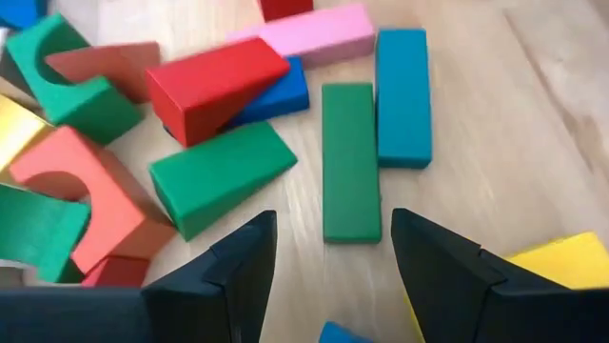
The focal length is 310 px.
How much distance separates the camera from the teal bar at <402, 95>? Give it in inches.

5.7 in.

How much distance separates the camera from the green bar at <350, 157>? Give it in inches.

5.3 in.

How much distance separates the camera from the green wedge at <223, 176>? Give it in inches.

5.3 in.

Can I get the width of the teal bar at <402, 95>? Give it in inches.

1.0 in.

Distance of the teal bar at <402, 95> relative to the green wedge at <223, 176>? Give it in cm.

9.1 cm.

